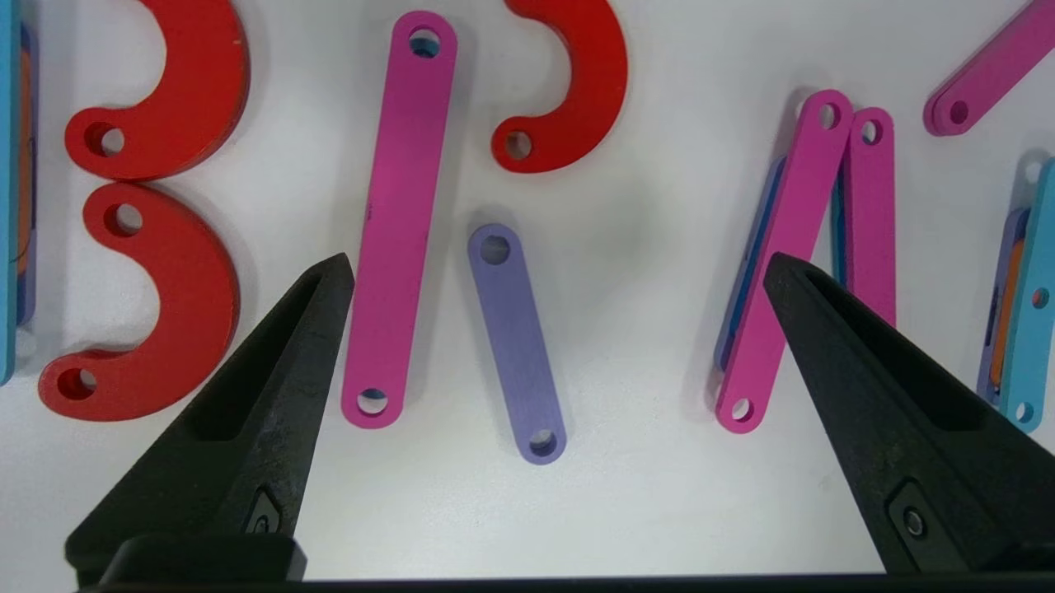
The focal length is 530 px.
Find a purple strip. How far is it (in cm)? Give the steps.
Pixel: (496, 254)
Endpoints: (488, 225), (546, 463)
Size in pixels = √((546 - 488)² + (463 - 225)²) = 245 px
Real size ≈ 8.7 cm
Distance = focal length × real size / size in pixels = 530 × 8.7 / 245 = 18.8 cm
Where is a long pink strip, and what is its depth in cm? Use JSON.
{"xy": [869, 155], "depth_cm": 19.7}
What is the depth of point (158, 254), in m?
0.154
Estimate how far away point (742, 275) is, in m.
0.206
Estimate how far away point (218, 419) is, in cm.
7.8
